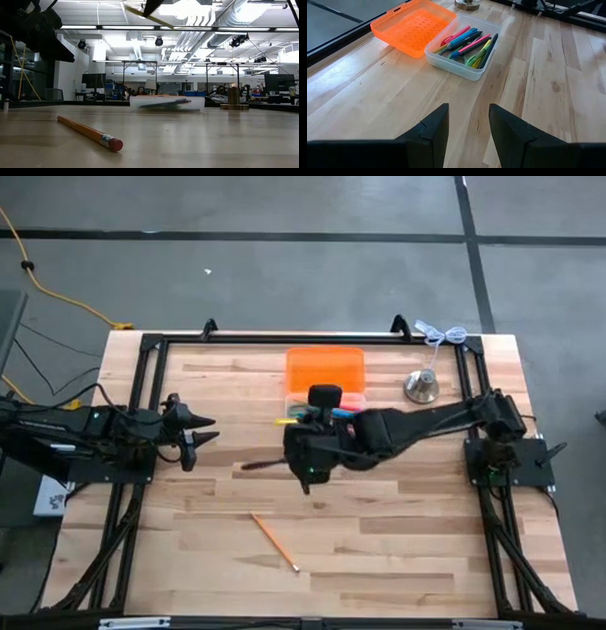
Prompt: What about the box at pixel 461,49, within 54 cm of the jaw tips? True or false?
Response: true

